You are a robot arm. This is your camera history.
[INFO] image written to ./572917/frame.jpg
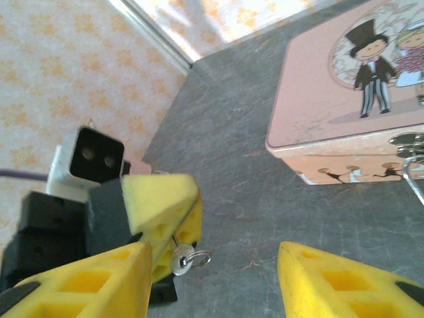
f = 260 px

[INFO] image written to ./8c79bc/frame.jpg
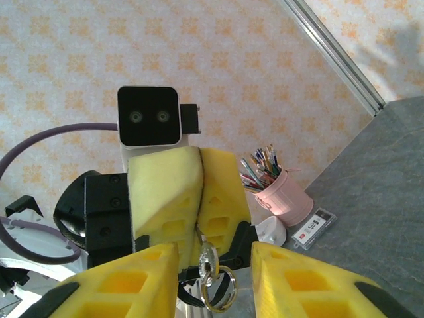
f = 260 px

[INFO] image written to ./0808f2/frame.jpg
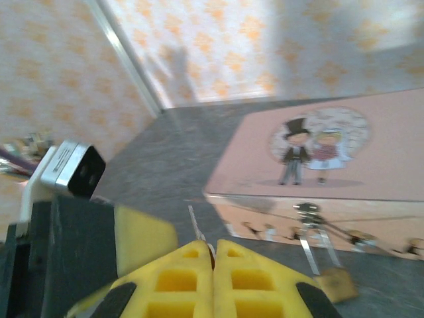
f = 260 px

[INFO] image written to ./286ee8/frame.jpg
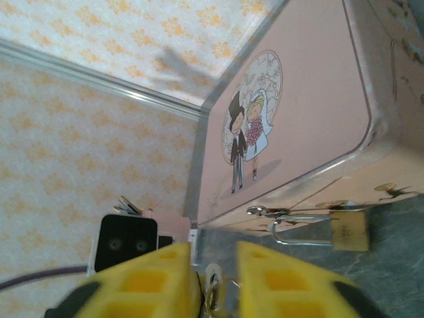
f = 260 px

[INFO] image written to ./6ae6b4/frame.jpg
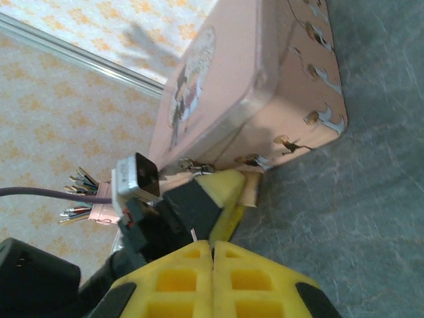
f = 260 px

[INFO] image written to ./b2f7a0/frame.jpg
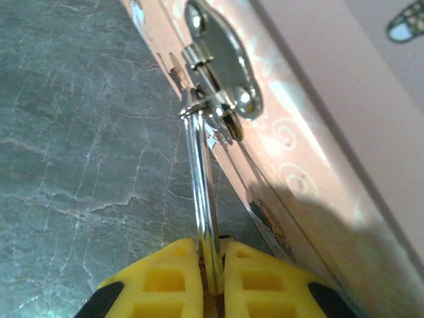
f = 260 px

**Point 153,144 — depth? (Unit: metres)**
0.116

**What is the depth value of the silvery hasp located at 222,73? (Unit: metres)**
0.057

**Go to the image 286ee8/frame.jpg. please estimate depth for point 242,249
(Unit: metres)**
0.084

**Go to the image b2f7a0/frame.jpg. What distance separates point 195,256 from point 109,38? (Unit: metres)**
0.104

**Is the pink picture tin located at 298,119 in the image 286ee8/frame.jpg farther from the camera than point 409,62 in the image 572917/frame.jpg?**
no

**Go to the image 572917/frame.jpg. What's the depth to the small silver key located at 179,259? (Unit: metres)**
0.148

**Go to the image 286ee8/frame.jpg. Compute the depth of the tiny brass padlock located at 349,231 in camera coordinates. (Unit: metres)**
0.196

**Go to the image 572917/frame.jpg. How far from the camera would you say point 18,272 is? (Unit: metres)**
0.126

